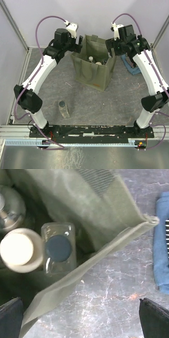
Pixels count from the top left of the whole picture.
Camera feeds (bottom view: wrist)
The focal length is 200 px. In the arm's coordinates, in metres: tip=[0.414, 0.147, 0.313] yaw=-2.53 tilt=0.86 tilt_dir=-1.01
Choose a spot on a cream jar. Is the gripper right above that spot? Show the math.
Cream jar: pixel (19, 249)
Where the gripper would land: (73, 286)
Gap right in the picture: about -0.079 m
Gap up in the picture: about 0.059 m
Picture right, in the arm's axes = (cos(yaw), sin(yaw)) = (cos(-2.53), sin(-2.53)) = (-0.819, -0.574)
Picture up, in the arm's axes = (-sin(yaw), cos(yaw)) = (0.574, -0.819)
Move = gap right * picture right + gap up * picture up = -0.079 * (-0.819, -0.574) + 0.059 * (0.574, -0.819) = (0.099, -0.003) m
New position = tip + move = (0.414, 0.147) + (0.099, -0.003) = (0.513, 0.144) m
Distance to move = sqrt(0.099^2 + (-0.003)^2) = 0.099 m
Lined up (within 0.02 m)? 0.099 >= 0.02, so no
